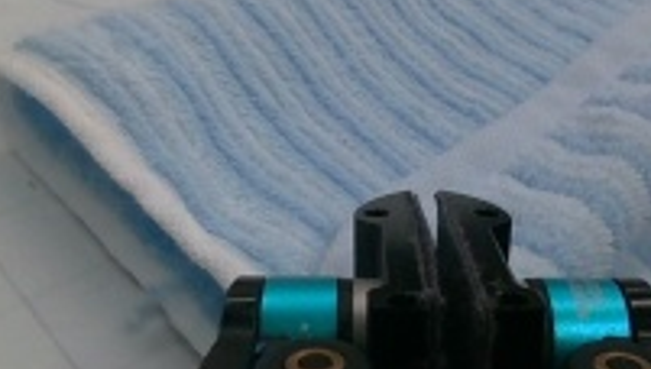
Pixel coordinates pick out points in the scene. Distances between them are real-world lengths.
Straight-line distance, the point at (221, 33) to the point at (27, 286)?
3.2 inches.
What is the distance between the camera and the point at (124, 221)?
5.7 inches.
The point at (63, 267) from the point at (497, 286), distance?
3.9 inches.
